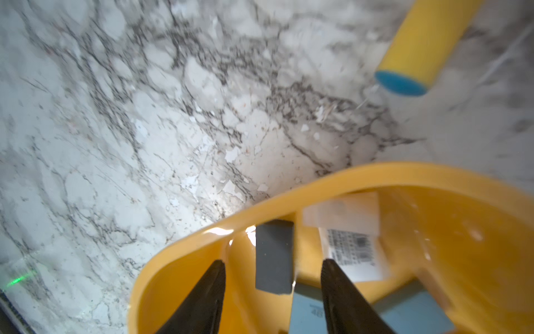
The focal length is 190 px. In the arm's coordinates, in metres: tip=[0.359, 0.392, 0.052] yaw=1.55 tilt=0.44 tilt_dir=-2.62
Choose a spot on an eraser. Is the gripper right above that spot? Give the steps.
Eraser: pixel (274, 254)
Spot straight below the gripper: (279, 246)
Error right in the image ~ -0.004 m
Error up in the image ~ -0.006 m
Image right, in the arm's axes = (cos(yaw), sin(yaw)) = (cos(1.55), sin(1.55)) = (0.021, 1.000)
Image up, in the arm's axes = (-sin(yaw), cos(yaw)) = (-1.000, 0.021)
Move = error right * image right + error up * image up = -0.004 * (0.021, 1.000) + (-0.006) * (-1.000, 0.021) = (0.006, -0.004) m
Goal = tip + move = (0.359, 0.392) + (0.006, -0.004) = (0.365, 0.388) m
Distance to move = sqrt(0.006**2 + (-0.004)**2) = 0.007 m
Lined up (within 0.02 m)? 0.007 < 0.02, so yes
